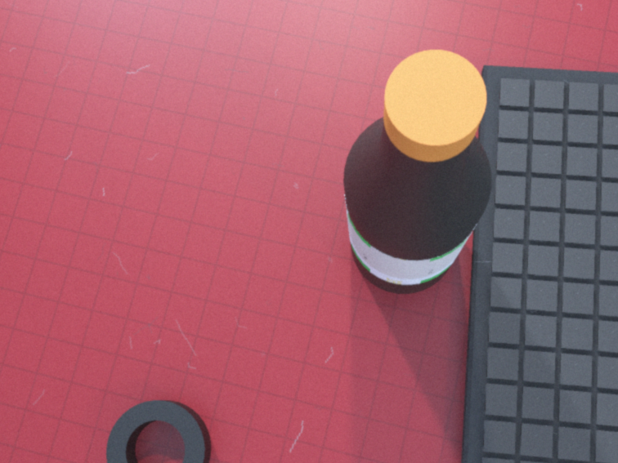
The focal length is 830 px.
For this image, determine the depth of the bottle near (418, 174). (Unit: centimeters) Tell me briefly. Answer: About 27.5 cm.
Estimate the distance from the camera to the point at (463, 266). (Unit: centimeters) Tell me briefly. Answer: That's 46.6 cm.
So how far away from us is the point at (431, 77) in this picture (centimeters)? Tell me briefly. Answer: It's 24.7 cm away.
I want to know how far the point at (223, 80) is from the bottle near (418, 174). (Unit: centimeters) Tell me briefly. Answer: It's about 25.1 cm.
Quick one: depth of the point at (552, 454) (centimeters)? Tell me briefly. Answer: Maybe 42.9 cm.
